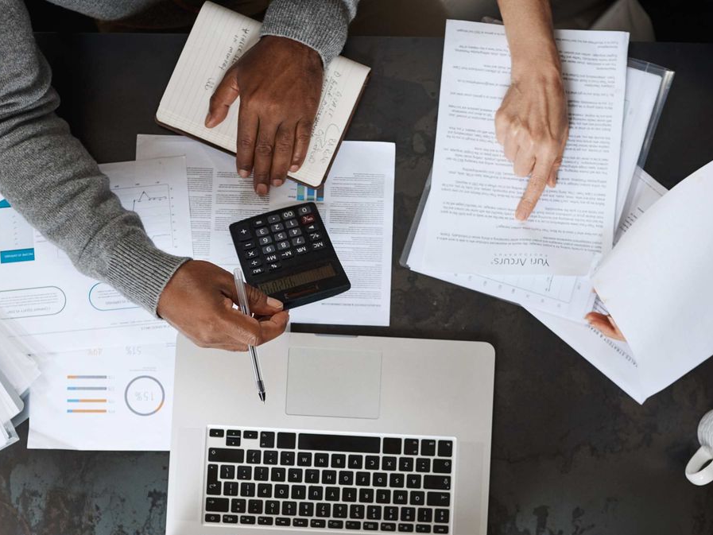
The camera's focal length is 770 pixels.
Question: How much is the width of the document with columns of text at (492, 175)?
Options: 20.6 cm | 14.0 cm | 9.6 cm
Answer: 20.6 cm

Question: Give an estimate of the overall length of the laptop keyboard.
Options: 16.4 cm | 10.1 cm | 26.7 cm | 43.4 cm
Answer: 26.7 cm

Question: How far away does the laptop keyboard sit from the point where this was shot?
Options: 83.4 cm | 38.9 cm
Answer: 83.4 cm

Question: Range to the bar chart printout at (104, 399)?
Options: 54.8 cm | 85.8 cm
Answer: 85.8 cm

